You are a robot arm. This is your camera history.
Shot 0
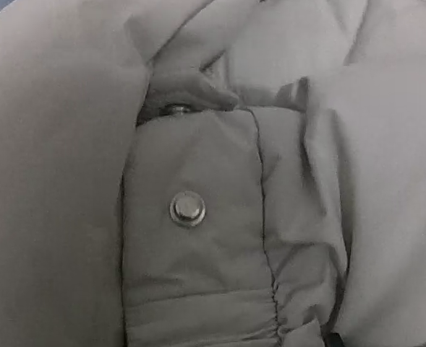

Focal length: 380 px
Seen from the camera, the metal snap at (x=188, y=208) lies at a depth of 4.1 inches.
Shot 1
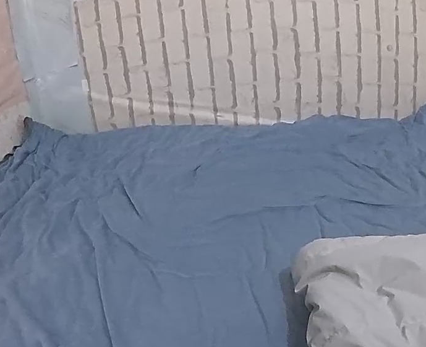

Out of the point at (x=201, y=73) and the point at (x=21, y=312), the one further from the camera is the point at (x=201, y=73).
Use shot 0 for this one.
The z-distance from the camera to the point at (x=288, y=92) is 5.1 inches.
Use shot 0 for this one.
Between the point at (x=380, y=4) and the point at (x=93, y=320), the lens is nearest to the point at (x=93, y=320).
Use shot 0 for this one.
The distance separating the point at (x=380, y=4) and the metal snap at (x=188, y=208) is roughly 4.9 inches.
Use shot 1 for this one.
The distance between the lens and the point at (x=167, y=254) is 24.9 inches.
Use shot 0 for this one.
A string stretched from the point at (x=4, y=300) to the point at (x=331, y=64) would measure 5.1 inches.
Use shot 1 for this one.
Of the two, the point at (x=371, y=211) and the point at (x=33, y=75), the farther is the point at (x=33, y=75).
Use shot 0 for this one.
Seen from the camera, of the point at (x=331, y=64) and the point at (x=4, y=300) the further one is the point at (x=331, y=64).
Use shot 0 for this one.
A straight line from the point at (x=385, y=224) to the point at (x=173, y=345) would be 2.7 inches long.
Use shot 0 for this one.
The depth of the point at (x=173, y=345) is 3.7 inches.
